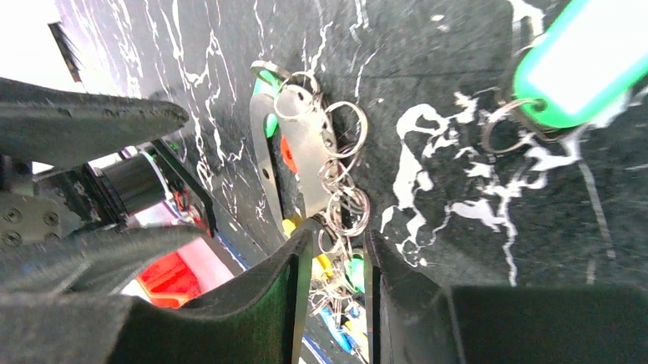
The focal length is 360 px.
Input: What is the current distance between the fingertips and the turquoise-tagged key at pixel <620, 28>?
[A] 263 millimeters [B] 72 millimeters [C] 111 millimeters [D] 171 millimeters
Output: [C]
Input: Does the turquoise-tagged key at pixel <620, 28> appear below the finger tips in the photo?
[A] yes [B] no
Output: [B]
